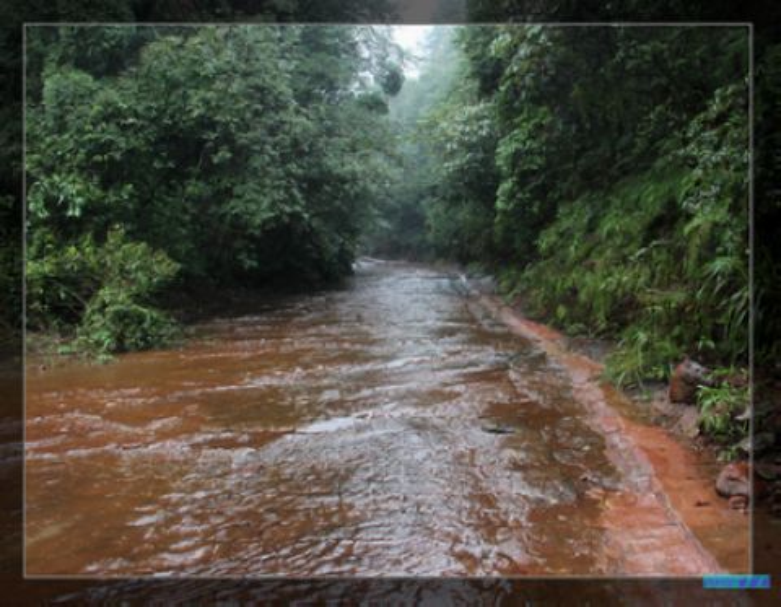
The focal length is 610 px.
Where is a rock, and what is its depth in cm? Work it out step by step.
Pixel: (741, 485)
Endpoints: (716, 482), (772, 489)
Apparent size = √((772 − 716)² + (489 − 482)²) = 56 px
True size ≈ 32.0 cm
Depth = focal length × true size ÷ apparent size = 610 × 32.0 ÷ 56 = 348.6 cm
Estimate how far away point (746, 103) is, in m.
3.618
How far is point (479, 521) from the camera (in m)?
3.315
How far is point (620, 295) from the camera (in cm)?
352.4
